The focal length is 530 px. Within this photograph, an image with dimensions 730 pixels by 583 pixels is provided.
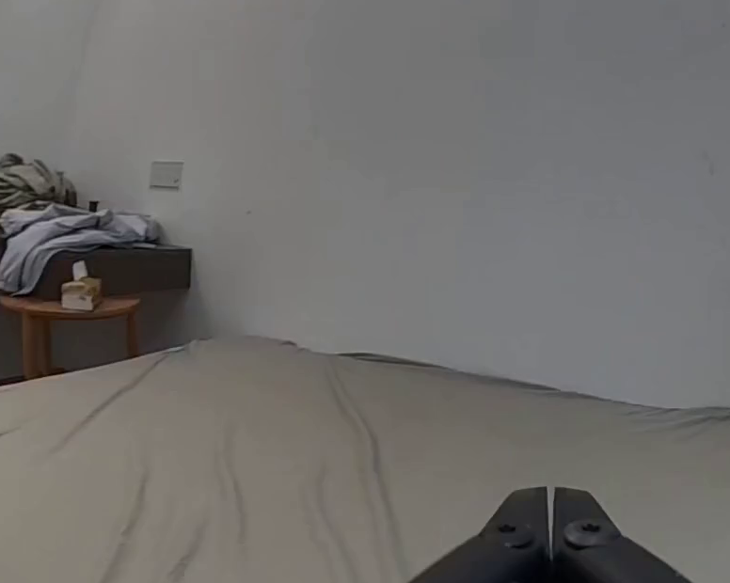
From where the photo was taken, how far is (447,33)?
141.8cm

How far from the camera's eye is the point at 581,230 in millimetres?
1279

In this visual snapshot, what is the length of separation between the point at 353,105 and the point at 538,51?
1.880 ft

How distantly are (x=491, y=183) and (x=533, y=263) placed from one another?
24.5 cm

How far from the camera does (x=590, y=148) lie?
49.33 inches

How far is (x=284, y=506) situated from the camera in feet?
2.403

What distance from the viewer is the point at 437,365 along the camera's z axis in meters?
1.499

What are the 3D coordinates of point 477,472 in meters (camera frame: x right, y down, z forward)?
(0.173, 0.304, 0.853)

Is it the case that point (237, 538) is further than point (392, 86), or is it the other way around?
point (392, 86)

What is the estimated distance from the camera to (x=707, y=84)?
109.0cm

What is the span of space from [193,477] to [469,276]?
35.80 inches

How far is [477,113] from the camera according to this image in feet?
4.564

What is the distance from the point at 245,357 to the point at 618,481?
1.046 meters

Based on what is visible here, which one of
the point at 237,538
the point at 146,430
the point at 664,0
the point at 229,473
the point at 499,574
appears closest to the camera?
the point at 499,574

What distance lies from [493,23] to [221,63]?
3.257 feet

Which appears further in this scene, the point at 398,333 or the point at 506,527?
the point at 398,333

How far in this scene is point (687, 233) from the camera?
1.149 metres

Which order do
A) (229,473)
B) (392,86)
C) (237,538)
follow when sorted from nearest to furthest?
(237,538), (229,473), (392,86)

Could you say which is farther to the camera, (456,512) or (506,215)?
(506,215)

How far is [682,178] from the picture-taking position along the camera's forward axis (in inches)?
45.06

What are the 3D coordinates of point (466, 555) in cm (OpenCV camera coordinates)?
(1.4, 4.5, 8.4)

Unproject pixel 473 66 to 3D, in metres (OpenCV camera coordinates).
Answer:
(0.274, -0.628, 1.387)

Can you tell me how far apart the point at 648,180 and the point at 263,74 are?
127.5 centimetres
